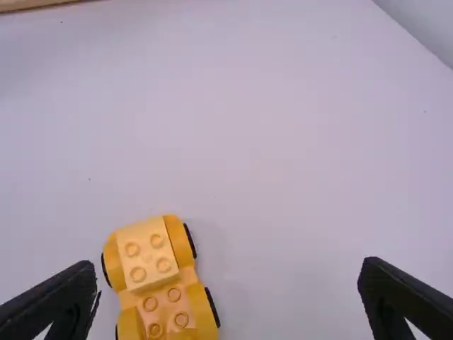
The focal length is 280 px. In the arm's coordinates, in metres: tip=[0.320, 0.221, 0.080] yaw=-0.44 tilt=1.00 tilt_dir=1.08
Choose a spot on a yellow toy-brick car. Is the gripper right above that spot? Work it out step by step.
Yellow toy-brick car: at (148, 256)
Going straight down, the gripper lands at: (217, 307)
Offset right in the picture ≈ -0.044 m
Offset up in the picture ≈ 0.026 m
Picture right, in the arm's axes = (cos(yaw), sin(yaw)) = (cos(-0.44), sin(-0.44)) = (0.905, -0.426)
Picture up, in the arm's axes = (-sin(yaw), cos(yaw)) = (0.426, 0.905)
Move = offset right × picture right + offset up × picture up = -0.044 × (0.905, -0.426) + 0.026 × (0.426, 0.905) = (-0.029, 0.042) m
Goal = tip + move = (0.320, 0.221) + (-0.029, 0.042) = (0.291, 0.263) m
Distance to move = √((-0.029)² + 0.042²) = 0.051 m
Lined up (within 0.02 m)? 0.051 ≥ 0.02, so no
